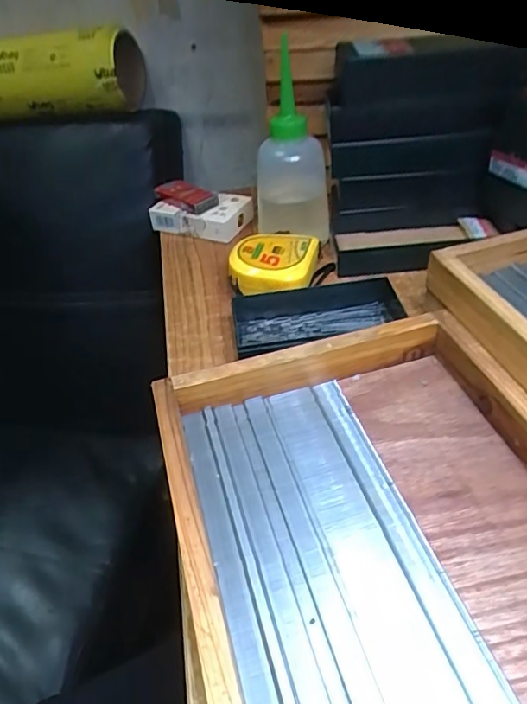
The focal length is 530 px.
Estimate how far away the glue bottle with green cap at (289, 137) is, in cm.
45.2
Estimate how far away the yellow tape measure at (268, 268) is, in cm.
43.6
